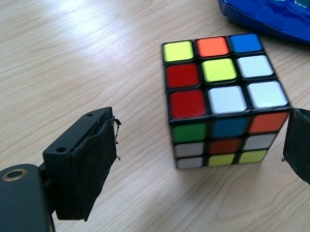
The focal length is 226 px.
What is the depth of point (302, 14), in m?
0.187
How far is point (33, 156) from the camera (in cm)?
15.7
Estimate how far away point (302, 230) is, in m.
0.120
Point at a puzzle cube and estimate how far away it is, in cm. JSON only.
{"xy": [222, 100], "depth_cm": 10.4}
